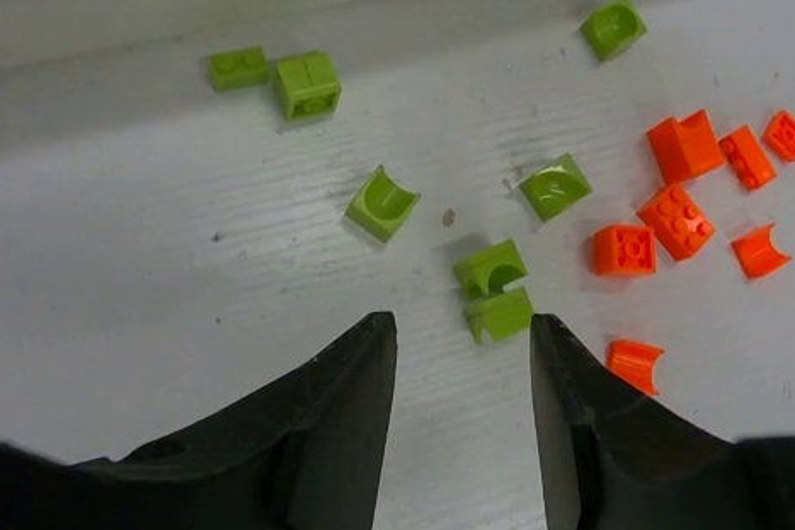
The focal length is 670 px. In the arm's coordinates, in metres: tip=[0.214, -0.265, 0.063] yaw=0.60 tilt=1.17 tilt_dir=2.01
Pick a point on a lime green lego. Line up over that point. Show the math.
Lime green lego: at (613, 28)
Where the gripper would land: (413, 355)
Error right in the picture ≈ 0.069 m
Error up in the picture ≈ 0.121 m
Picture right, in the arm's axes = (cos(yaw), sin(yaw)) = (cos(0.60), sin(0.60)) = (0.825, 0.565)
Picture up, in the arm's axes = (-sin(yaw), cos(yaw)) = (-0.565, 0.825)
Move = error right × picture right + error up × picture up = 0.069 × (0.825, 0.565) + 0.121 × (-0.565, 0.825) = (-0.011, 0.139) m
Goal = tip + move = (0.214, -0.265) + (-0.011, 0.139) = (0.203, -0.126) m
Length of the move = √((-0.011)² + 0.139²) = 0.139 m
Lined up to begin with (within 0.02 m)? 0.139 ≥ 0.02, so no
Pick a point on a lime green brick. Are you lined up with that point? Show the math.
Lime green brick: at (503, 314)
Where the gripper would land: (413, 355)
Error right in the picture ≈ 0.024 m
Error up in the picture ≈ 0.012 m
Picture right, in the arm's axes = (cos(yaw), sin(yaw)) = (cos(0.60), sin(0.60)) = (0.825, 0.565)
Picture up, in the arm's axes = (-sin(yaw), cos(yaw)) = (-0.565, 0.825)
Move = error right × picture right + error up × picture up = 0.024 × (0.825, 0.565) + 0.012 × (-0.565, 0.825) = (0.013, 0.023) m
Goal = tip + move = (0.214, -0.265) + (0.013, 0.023) = (0.227, -0.242) m
Length of the move = √(0.013² + 0.023²) = 0.026 m
Lined up (within 0.02 m)? 0.026 ≥ 0.02, so no
